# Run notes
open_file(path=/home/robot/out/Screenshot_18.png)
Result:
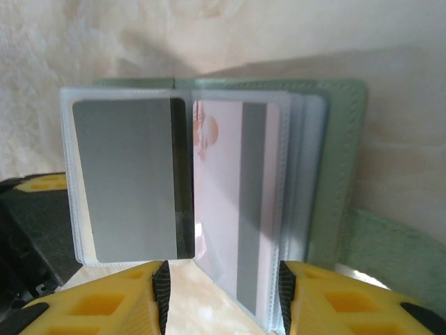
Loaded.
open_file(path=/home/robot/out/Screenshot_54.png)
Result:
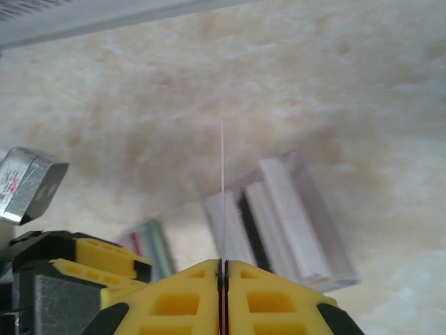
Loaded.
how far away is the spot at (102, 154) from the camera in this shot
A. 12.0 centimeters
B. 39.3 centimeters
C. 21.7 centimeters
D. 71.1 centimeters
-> B.
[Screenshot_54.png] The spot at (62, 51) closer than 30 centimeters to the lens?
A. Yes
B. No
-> B.
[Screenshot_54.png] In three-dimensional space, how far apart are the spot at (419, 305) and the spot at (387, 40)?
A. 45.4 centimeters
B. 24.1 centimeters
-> B.
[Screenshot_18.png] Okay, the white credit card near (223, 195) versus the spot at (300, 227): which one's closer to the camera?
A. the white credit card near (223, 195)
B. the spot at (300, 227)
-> B.
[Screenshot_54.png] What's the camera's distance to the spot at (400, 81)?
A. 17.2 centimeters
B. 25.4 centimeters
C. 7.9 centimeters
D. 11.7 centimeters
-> B.
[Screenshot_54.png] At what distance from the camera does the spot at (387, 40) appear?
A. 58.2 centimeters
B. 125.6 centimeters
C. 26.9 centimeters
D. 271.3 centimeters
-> C.
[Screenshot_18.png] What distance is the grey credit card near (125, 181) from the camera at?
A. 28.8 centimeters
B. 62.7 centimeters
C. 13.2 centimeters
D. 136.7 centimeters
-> C.
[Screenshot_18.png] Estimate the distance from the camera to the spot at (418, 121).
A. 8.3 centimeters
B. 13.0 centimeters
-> A.
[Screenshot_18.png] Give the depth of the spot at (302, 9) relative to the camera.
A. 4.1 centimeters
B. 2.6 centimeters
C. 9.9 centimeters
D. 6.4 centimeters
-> C.
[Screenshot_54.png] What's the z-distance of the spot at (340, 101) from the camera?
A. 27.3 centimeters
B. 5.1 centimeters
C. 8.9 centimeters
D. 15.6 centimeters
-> A.
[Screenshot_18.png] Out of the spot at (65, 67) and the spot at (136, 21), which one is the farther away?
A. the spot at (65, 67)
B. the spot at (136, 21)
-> A.
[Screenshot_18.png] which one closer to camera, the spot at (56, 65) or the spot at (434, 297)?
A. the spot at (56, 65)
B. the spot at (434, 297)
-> B.
